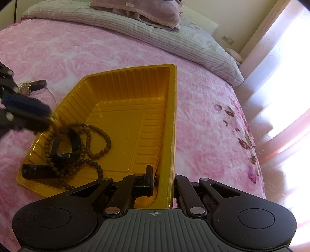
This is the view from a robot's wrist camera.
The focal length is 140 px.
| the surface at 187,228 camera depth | 44 mm |
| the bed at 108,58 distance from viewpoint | 424 mm |
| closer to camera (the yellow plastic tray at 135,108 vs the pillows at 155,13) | the yellow plastic tray |
